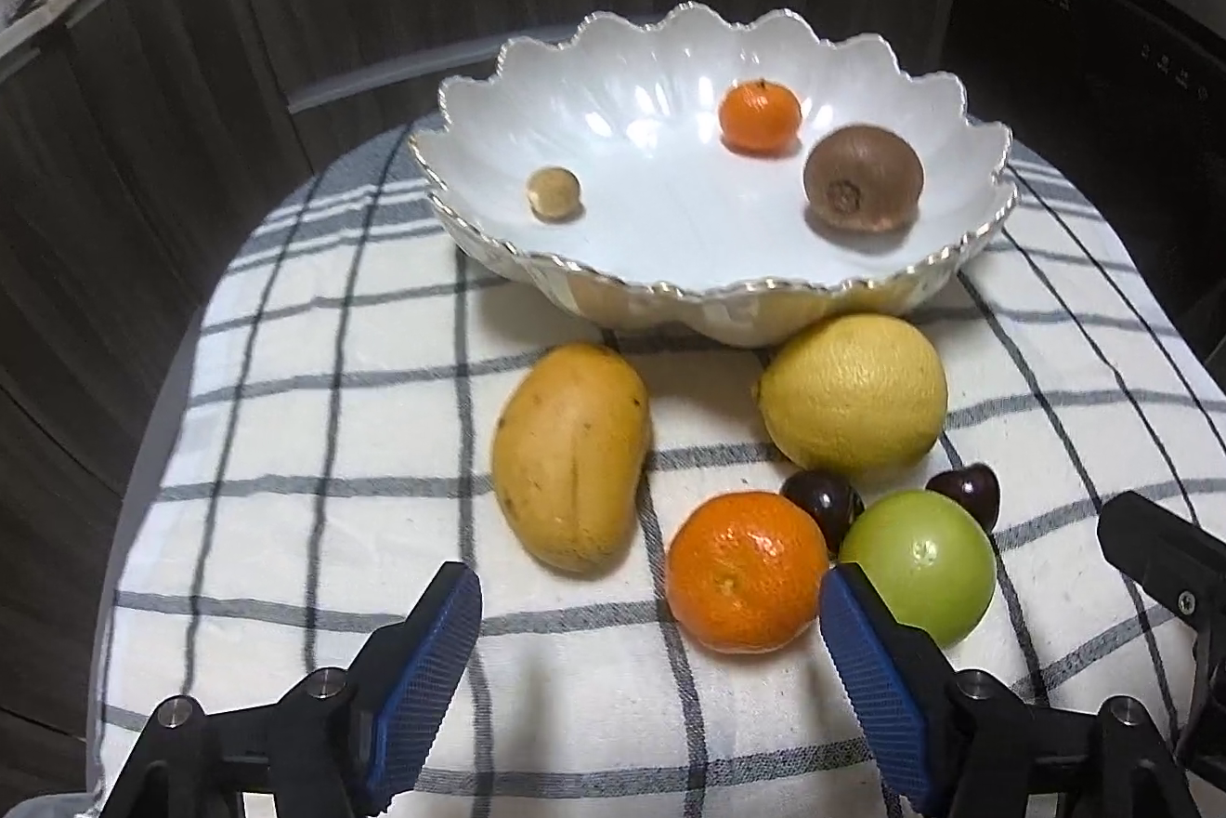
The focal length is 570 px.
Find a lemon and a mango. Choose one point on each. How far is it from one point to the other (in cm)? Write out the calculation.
Lemon: pixel (853, 392), depth: about 15.8 cm
Mango: pixel (569, 467), depth: about 16.6 cm
Offset in the image plane: about 8.5 cm
Depth offset = 16.6 - 15.8 = 0.8 cm
Distance = sqrt(offset in the image plane^2 + depth offset^2) = sqrt(8.5^2 + 0.8^2) = 8.5 cm
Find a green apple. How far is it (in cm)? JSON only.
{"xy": [925, 564], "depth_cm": 13.0}
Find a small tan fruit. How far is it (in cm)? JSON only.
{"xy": [554, 192], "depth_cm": 25.5}
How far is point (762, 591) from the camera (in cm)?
13.5
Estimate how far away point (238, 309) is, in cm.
26.1
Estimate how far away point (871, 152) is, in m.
0.220
